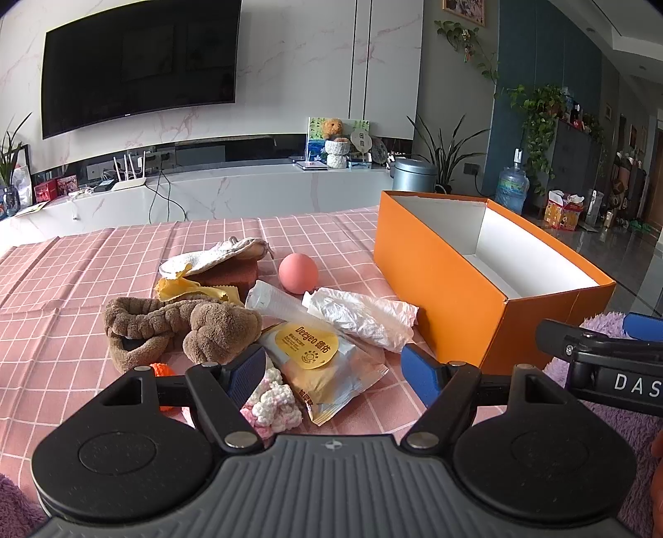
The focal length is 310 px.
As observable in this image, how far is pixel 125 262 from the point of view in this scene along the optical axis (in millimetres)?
471

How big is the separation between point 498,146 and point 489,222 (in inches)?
87.37

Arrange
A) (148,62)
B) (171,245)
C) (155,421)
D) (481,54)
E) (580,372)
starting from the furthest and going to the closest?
(481,54), (148,62), (171,245), (580,372), (155,421)

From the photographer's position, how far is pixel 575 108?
2075mm

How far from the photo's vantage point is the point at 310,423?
0.781 feet

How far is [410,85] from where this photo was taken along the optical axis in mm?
1706

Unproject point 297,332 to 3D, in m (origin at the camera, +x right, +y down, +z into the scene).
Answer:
(-0.036, 0.054, 0.302)

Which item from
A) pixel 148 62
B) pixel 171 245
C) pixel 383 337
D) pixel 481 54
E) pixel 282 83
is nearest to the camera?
pixel 383 337

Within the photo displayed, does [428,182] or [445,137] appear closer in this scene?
[428,182]

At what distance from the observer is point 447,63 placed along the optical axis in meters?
1.706

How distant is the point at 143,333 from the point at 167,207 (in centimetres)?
135.0

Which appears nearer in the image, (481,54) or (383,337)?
(383,337)

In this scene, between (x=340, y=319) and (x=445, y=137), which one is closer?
(x=340, y=319)

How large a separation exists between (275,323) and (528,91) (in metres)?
2.935

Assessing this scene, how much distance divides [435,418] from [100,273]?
22.39 inches

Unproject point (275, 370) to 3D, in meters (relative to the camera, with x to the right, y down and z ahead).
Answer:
(-0.048, 0.077, 0.247)

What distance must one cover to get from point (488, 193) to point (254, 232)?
93.96 inches

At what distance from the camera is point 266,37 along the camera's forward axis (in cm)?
130.4

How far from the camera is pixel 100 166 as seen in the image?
1315 millimetres

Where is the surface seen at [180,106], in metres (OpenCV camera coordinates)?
(-0.790, -0.880, 1.285)

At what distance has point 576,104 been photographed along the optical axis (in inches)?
81.35

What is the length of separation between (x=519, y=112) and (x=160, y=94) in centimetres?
262.2

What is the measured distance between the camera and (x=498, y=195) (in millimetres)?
2291
